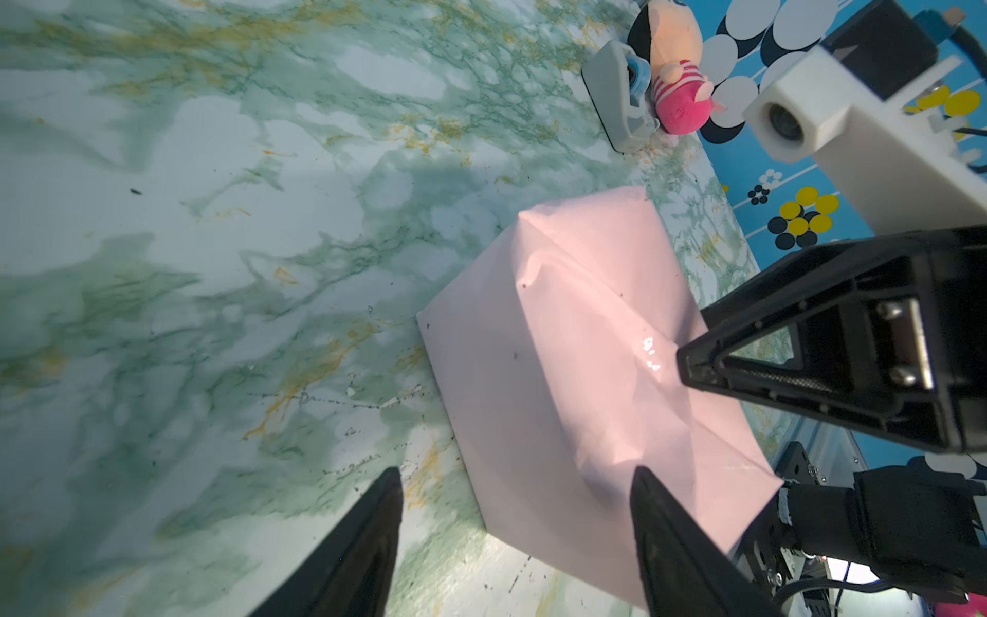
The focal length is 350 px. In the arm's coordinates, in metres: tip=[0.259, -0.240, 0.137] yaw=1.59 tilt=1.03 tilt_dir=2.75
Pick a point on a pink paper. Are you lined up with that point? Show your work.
Pink paper: at (556, 330)
Going straight down, the gripper lands at: (386, 474)
Gap right in the picture ≈ 0.014 m
Gap up in the picture ≈ 0.043 m
Picture right, in the arm's axes = (cos(yaw), sin(yaw)) = (cos(1.59), sin(1.59)) = (-0.019, 1.000)
Picture up, in the arm's axes = (-sin(yaw), cos(yaw)) = (-1.000, -0.019)
Move = gap right × picture right + gap up × picture up = 0.014 × (-0.019, 1.000) + 0.043 × (-1.000, -0.019) = (-0.043, 0.013) m
New position = tip + move = (0.259, -0.240) + (-0.043, 0.013) = (0.216, -0.227) m
Length of the move = √((-0.043)² + 0.013²) = 0.045 m
Lined up (within 0.02 m)? 0.045 ≥ 0.02, so no
